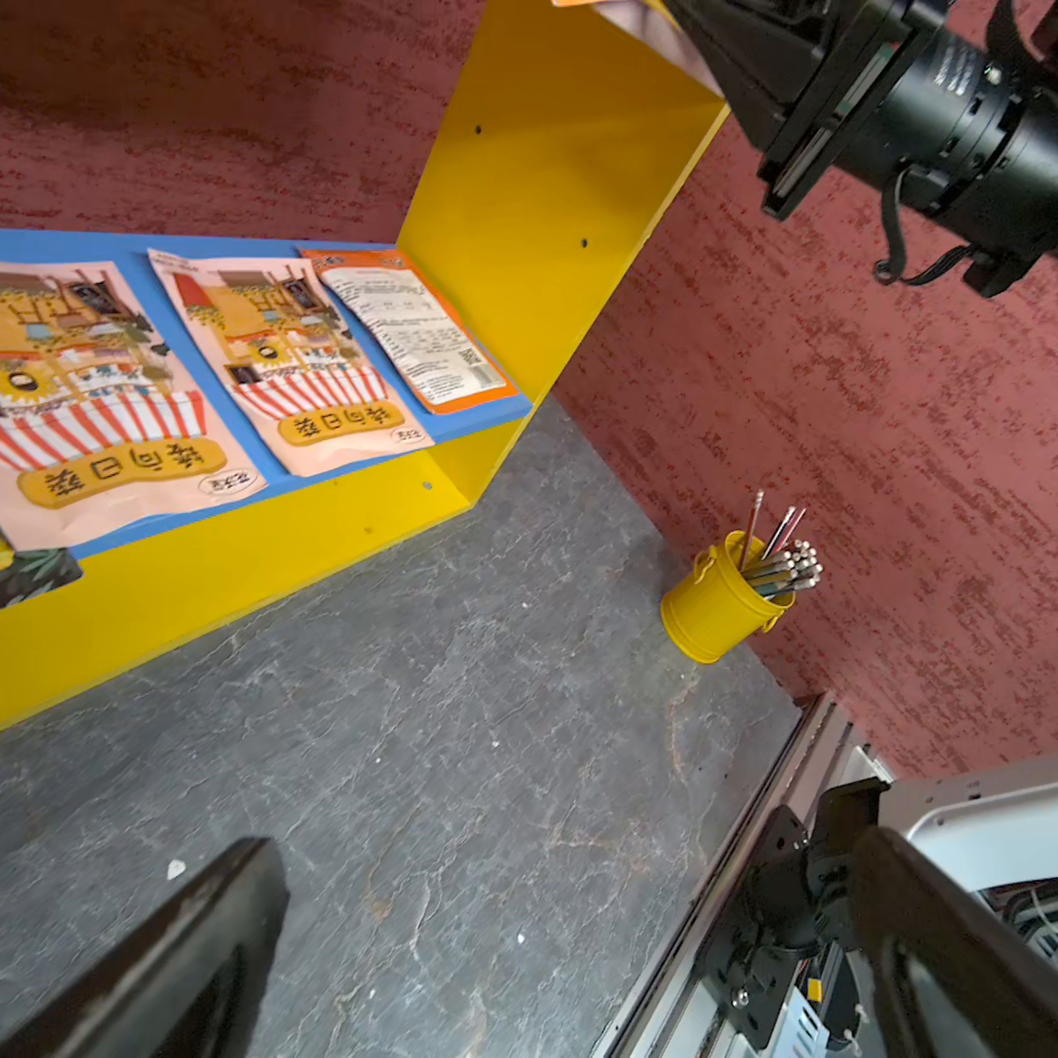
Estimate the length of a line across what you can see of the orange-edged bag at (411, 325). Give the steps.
Actual size: about 17.0 cm
Opposite edges: (350, 250), (478, 405)
Apparent size = sqrt((478 - 350)^2 + (405 - 250)^2) = 201 px
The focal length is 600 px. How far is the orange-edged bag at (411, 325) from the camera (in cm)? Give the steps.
Depth = focal length * actual size / apparent size = 600 * 17.0 / 201 = 50.7 cm
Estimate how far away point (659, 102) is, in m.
0.393
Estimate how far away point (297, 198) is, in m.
0.629
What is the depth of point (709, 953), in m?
0.459
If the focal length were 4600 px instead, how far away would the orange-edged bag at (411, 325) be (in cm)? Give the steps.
Depth = focal length * actual size / apparent size = 4600 * 17.0 / 201 = 389.1 cm
